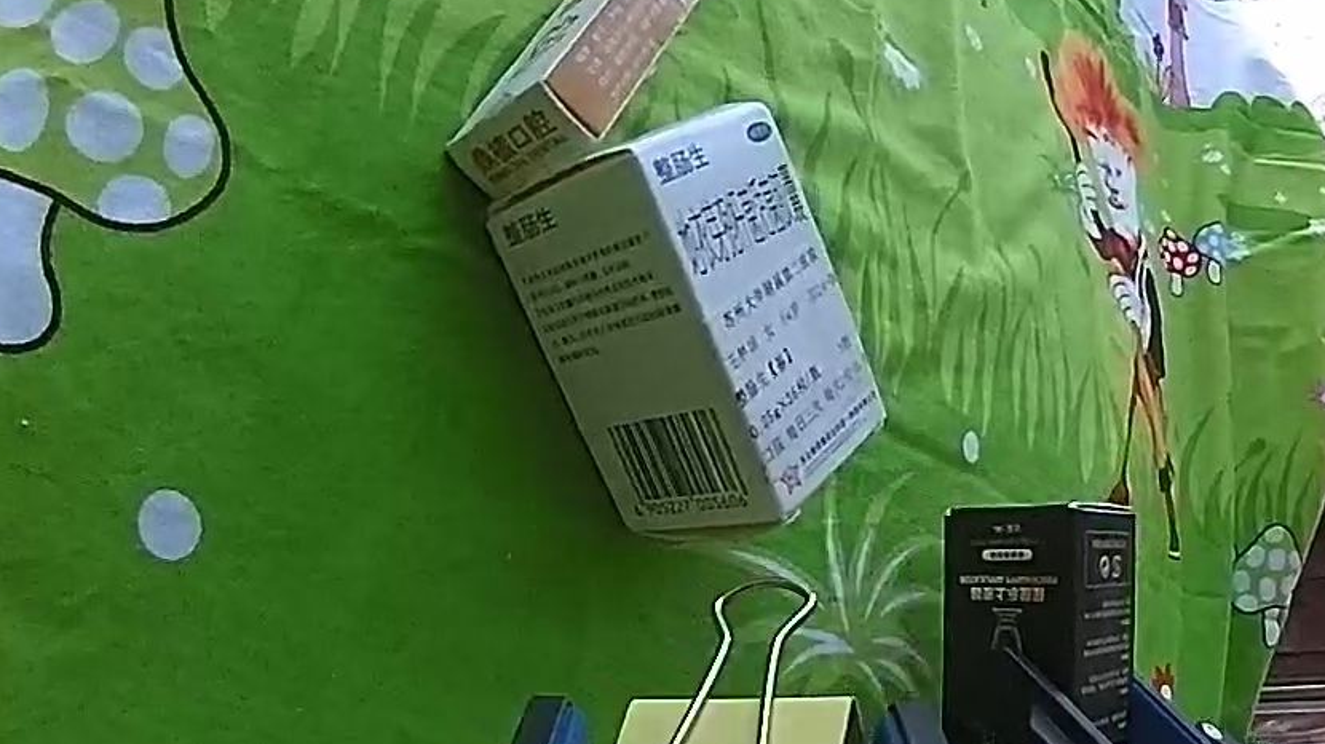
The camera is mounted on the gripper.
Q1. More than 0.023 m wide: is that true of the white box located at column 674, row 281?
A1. yes

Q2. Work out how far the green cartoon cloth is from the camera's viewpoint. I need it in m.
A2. ~0.110 m

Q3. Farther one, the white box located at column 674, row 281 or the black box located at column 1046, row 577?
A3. the black box

